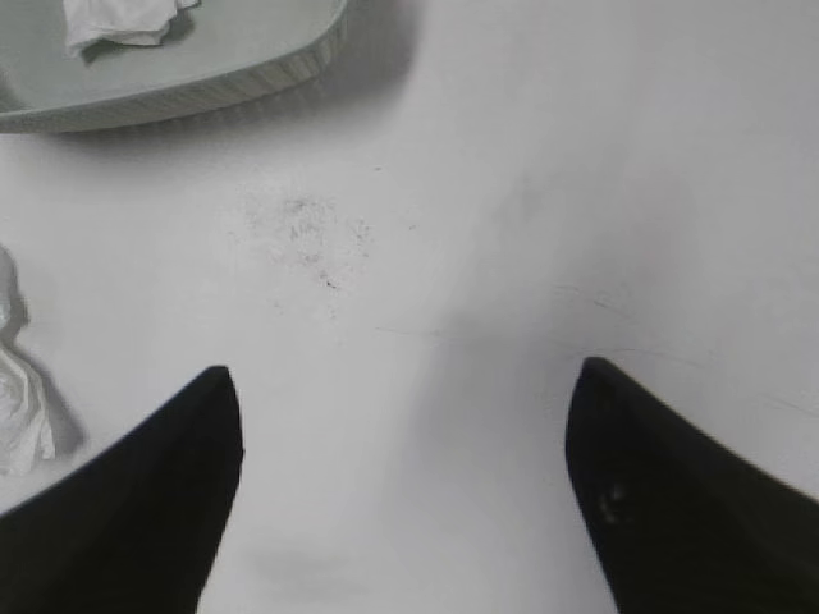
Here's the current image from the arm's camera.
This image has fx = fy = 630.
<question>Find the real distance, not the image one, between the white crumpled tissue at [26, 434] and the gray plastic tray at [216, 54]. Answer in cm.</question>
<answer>about 21.2cm</answer>
